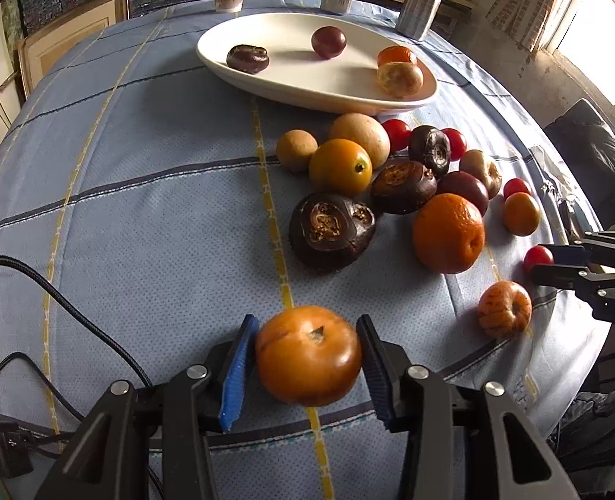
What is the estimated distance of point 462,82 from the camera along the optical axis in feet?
1.043

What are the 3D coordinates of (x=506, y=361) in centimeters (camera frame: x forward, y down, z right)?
(13.3, 7.6, 13.7)

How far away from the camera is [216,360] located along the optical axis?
83mm

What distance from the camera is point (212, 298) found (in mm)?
129

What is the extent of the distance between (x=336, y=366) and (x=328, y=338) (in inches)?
0.43

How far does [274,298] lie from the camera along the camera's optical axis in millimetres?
134

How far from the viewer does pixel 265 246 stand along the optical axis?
146mm

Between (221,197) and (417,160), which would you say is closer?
(221,197)

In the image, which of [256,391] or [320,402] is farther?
[256,391]

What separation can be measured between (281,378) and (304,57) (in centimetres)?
30.4

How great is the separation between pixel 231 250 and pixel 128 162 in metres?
0.113

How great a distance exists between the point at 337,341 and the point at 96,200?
179 mm

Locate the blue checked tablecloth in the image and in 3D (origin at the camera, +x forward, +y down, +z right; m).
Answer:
(137,230), at (0.137, -0.012, -0.103)

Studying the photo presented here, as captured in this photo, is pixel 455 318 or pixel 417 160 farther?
pixel 417 160

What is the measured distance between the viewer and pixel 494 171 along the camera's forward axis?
0.573 feet

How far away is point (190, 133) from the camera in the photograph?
0.176 meters

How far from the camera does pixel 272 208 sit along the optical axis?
0.513ft

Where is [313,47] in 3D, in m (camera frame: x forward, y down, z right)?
(0.233, -0.226, 0.007)
